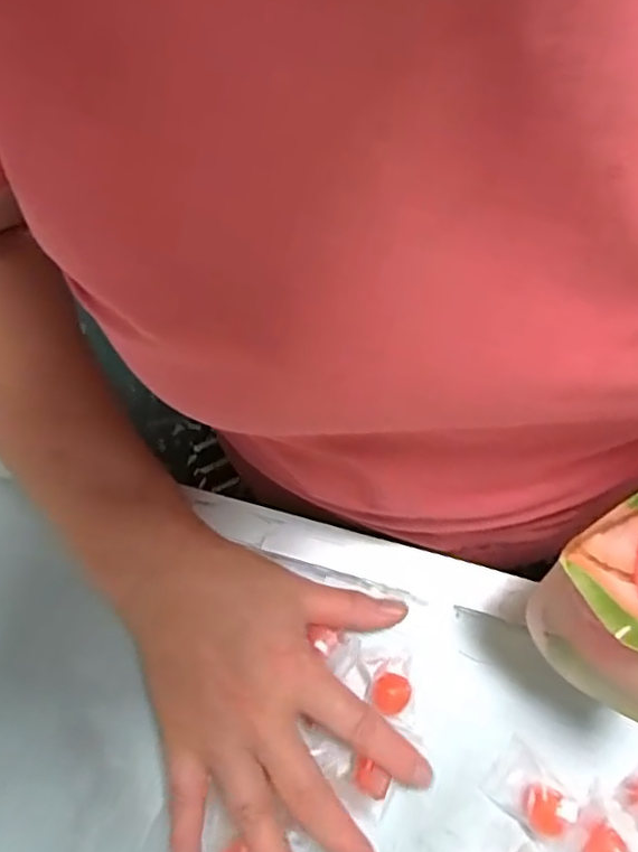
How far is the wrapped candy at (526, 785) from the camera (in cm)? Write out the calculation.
Opposite edges: (493, 766), (570, 835)
Physical span ≈ 5.2 cm
Span in pixels = sqrt((570 - 493)^2 + (835 - 766)^2) = 103 px
Focal length ≈ 670 px
Depth = focal length * physical span / span in pixels = 670 * 5.2 / 103 = 33.8 cm
